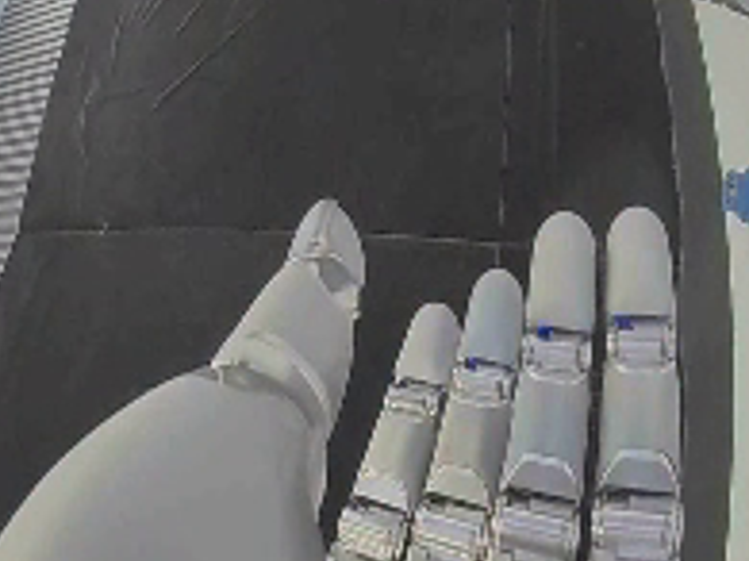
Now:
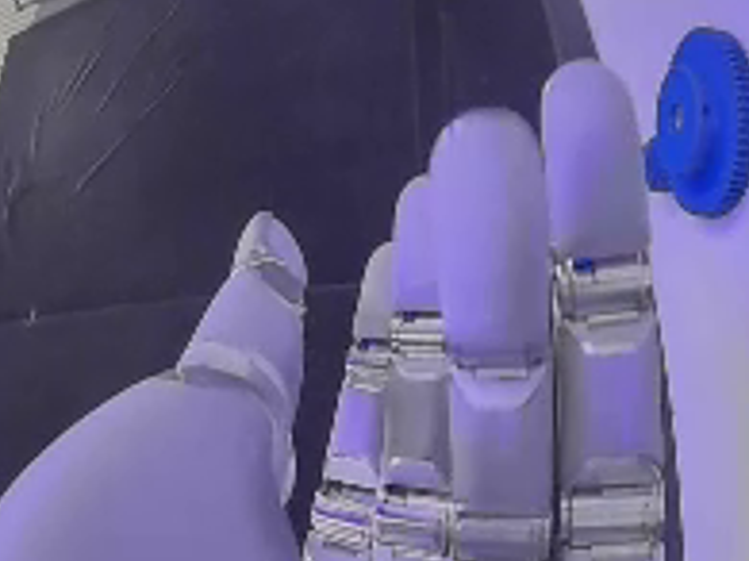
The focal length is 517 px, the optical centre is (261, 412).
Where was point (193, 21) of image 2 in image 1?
out of view
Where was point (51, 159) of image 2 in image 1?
[131, 72]
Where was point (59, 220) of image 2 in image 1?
[136, 135]
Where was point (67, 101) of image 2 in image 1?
[149, 15]
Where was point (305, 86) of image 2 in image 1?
[394, 28]
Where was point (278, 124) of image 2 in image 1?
[364, 64]
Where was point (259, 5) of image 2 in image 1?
out of view
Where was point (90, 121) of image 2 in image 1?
[172, 37]
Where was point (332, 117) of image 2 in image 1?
[420, 63]
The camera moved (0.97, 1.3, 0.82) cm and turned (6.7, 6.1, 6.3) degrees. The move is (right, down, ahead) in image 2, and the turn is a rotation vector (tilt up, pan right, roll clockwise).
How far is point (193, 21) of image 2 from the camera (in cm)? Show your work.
Match in image 1: out of view, so can't triangulate
Estimated depth ≈ 98.3 cm
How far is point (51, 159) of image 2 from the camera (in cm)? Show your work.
Match in image 1: (131, 72)
Lens distortion: too large to triangulate
Estimated depth ≈ 102.4 cm
